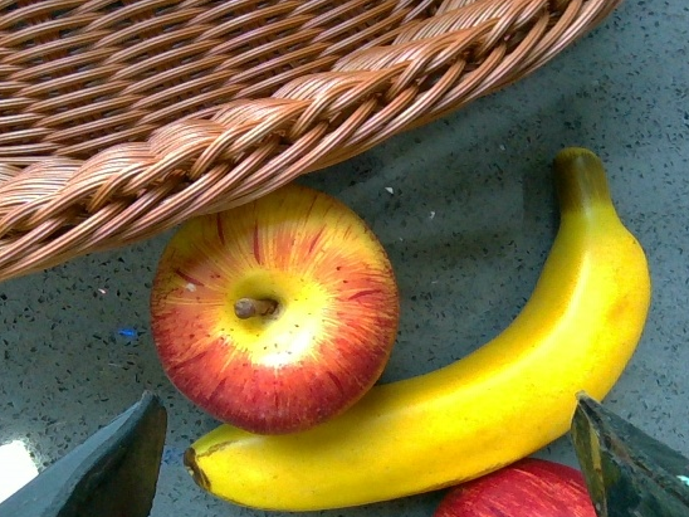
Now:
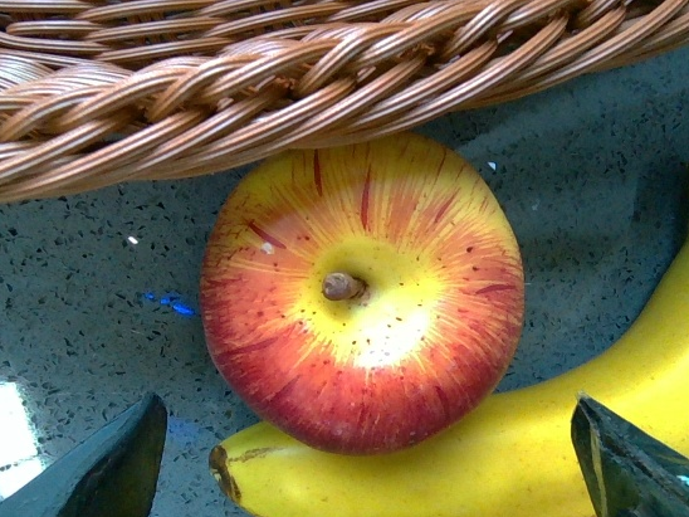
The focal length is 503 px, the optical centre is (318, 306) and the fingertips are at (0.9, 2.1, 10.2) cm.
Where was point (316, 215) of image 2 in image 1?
[222, 259]
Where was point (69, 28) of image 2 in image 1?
[29, 135]
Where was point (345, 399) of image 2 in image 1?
[262, 390]
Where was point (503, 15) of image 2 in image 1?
[327, 104]
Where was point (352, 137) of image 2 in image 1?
[234, 203]
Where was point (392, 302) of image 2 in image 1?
[292, 314]
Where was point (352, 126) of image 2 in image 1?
[230, 196]
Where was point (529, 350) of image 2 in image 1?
[445, 336]
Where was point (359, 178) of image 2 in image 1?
[250, 227]
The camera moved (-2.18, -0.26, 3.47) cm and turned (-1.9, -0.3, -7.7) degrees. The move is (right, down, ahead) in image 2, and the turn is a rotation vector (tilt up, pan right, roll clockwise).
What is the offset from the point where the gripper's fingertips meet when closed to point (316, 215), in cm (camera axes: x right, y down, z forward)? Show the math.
Same point in image 1: (222, 259)
Lens distortion: small
With the camera's turn undone = (222, 259) rotated by (1.9, 0.3, 7.7) degrees = (233, 230)
Shift in x = 233 − 316 = -83 px
Pixels from centre = 233 − 318 = -85 px
Depth = (focal length × move right − pixels from centre × move ahead) / shift = (503 × (-2.18) − (-85) × 3.47) / (-83) = (-1096.54 − (-294.95)) / (-83) = -801.59 / (-83) = 9.7 cm
Right of the camera = (x − centre x) × depth / focal length = (316 − 318) × 9.7 / 503 = 0.0 cm
Down from the camera = (y − centre y) × depth / focal length = (215 − 306) × 9.7 / 503 = -1.8 cm
From the fingertips = (right, down, depth) − fingertips = (0.0, -1.8, 9.7) − (0.9, 2.1, 10.2) = (-0.9, -3.9, -0.5) cm
Between the fingers? no
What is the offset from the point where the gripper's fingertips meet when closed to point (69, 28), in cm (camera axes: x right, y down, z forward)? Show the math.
Same point in image 1: (29, 135)
Lens distortion: small
With the camera's turn undone = (29, 135) rotated by (1.9, 0.3, 7.7) degrees = (56, 79)
Shift in y = 79 − 28 = 51 px
Pixels from centre = 79 − 306 = -227 px
Depth = (focal length × move down − pixels from centre × move ahead) / shift = (503 × (-0.26) − (-227) × 3.47) / 51 = (-130.78 − (-787.69)) / 51 = 656.91 / 51 = 12.9 cm
Right of the camera = (x − centre x) × depth / focal length = (69 − 318) × 12.9 / 503 = -6.4 cm
Down from the camera = (y − centre y) × depth / focal length = (28 − 306) × 12.9 / 503 = -7.1 cm
From the fingertips = (right, down, depth) − fingertips = (-6.4, -7.1, 12.9) − (0.9, 2.1, 10.2) = (-7.3, -9.2, 2.7) cm
Between the fingers? no
